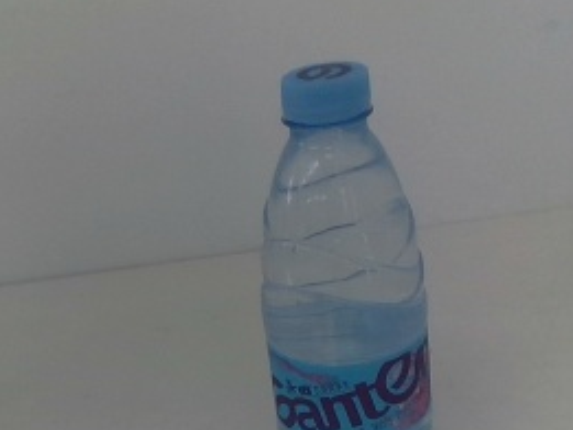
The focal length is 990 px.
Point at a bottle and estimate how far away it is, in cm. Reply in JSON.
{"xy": [339, 255], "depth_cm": 36.6}
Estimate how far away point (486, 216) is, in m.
0.621
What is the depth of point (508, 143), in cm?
59.5
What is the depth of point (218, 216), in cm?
62.6
